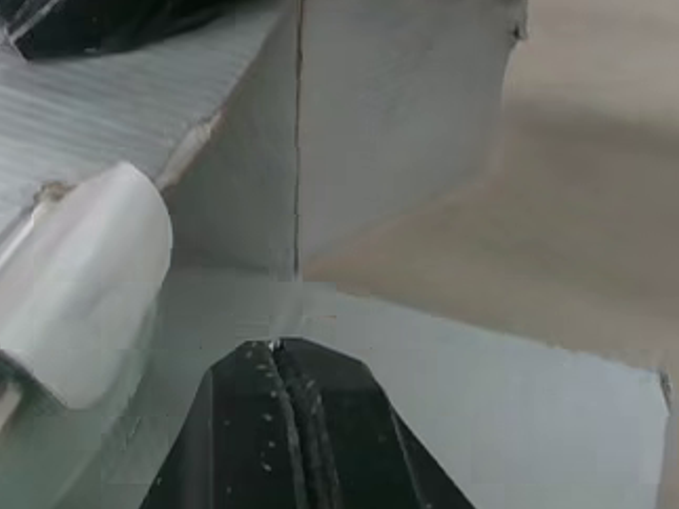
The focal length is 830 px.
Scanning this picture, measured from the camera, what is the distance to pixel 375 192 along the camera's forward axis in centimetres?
20.1

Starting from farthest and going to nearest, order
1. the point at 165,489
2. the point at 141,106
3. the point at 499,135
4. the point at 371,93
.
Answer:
the point at 499,135, the point at 371,93, the point at 141,106, the point at 165,489

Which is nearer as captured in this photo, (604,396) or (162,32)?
(162,32)

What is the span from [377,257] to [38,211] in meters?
0.118

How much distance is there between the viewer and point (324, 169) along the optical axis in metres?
0.183

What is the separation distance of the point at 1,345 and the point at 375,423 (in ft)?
0.129

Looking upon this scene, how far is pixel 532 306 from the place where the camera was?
0.199m

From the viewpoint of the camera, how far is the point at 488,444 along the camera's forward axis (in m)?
0.172

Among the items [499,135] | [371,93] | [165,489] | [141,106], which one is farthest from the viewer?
[499,135]

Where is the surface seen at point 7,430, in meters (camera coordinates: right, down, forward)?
(-0.034, 0.018, 0.080)

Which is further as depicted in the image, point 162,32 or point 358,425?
point 162,32

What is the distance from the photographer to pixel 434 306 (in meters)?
0.198

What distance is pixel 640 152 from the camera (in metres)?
0.238

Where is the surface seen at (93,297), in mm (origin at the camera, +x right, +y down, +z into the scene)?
(-28, 5, 90)

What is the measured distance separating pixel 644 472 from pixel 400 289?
6.6 centimetres

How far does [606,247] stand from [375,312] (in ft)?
0.202

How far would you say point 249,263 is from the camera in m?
0.198

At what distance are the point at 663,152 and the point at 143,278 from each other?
0.181 metres

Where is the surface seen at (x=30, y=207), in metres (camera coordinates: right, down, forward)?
(-0.038, -0.006, 0.099)

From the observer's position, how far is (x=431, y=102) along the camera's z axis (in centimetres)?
19.0

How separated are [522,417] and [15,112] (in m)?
0.119

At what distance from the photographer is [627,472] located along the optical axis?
0.170 meters

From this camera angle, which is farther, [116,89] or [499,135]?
[499,135]
